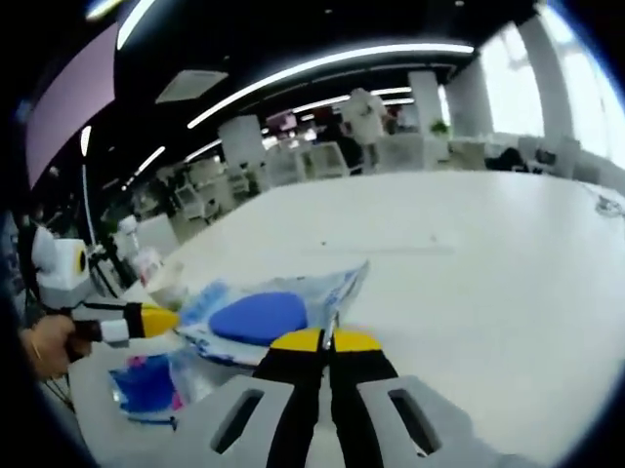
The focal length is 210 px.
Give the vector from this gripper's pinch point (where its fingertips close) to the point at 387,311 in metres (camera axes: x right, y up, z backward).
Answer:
(0.062, -0.027, -0.086)

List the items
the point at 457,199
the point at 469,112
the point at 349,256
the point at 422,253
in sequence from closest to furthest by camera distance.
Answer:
the point at 422,253 < the point at 349,256 < the point at 457,199 < the point at 469,112

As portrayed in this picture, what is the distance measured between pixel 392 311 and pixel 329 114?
3.196m

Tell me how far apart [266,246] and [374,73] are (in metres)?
5.712

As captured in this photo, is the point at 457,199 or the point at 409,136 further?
the point at 409,136

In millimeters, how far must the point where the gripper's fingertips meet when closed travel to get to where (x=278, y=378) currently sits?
72

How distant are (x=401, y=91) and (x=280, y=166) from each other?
13.004ft

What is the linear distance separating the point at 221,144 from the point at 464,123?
6.080 m

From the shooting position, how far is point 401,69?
373.7 cm

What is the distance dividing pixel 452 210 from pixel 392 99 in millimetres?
5385

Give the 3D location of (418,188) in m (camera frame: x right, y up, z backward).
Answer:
(0.290, 0.149, -0.566)

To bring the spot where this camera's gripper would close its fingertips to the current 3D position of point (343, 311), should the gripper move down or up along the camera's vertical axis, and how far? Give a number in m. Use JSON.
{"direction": "down", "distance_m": 0.031}

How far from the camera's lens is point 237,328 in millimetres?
164

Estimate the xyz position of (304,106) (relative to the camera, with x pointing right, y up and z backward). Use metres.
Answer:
(-0.451, 3.335, -4.496)

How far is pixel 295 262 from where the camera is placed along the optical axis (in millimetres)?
350

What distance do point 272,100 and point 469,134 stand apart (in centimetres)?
487.2

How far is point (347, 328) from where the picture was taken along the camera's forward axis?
0.207m

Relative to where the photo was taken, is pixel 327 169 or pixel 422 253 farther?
pixel 327 169

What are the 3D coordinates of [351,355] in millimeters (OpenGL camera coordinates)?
(13, -52, -80)

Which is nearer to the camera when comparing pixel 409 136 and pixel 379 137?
pixel 409 136

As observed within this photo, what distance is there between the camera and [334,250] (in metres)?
0.361

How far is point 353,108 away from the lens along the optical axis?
6.990 feet

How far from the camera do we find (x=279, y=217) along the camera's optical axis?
0.586 metres

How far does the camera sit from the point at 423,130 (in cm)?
423.1

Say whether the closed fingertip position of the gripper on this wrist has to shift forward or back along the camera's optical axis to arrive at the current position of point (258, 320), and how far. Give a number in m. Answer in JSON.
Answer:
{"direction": "forward", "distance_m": 0.044}

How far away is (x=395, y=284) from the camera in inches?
9.84

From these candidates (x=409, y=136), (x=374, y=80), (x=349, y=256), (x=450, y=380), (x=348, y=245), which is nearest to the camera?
(x=450, y=380)
